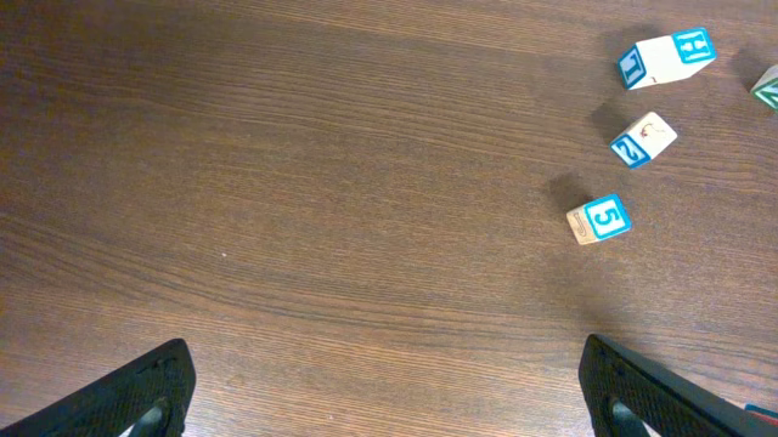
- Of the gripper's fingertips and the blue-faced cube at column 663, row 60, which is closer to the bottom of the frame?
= the gripper's fingertips
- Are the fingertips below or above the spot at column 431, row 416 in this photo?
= above
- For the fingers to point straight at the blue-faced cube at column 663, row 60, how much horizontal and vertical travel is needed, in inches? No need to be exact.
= right 9, up 2
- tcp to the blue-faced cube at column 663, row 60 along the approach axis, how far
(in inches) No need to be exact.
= 11
